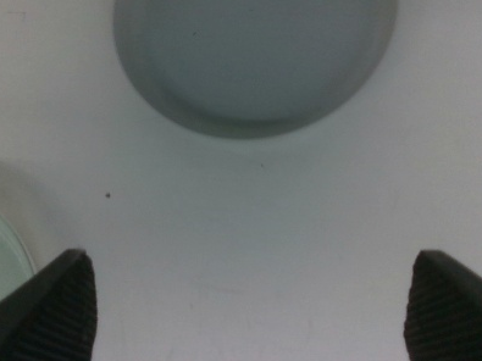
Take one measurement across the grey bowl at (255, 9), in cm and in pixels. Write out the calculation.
Physical span ≈ 18.1 cm
Edge pixels: (114, 29), (392, 29)
Span in the image = 392 - 114 = 278 px
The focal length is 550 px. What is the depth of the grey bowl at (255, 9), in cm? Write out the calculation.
Distance from the camera = focal length * physical span / span in the image = 550 * 18.1 / 278 = 35.8 cm
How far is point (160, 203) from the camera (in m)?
0.350
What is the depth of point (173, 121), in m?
0.357
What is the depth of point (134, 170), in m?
0.360
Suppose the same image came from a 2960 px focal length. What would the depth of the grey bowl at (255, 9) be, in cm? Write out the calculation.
Distance from the camera = focal length * physical span / span in the image = 2960 * 18.1 / 278 = 192.7 cm
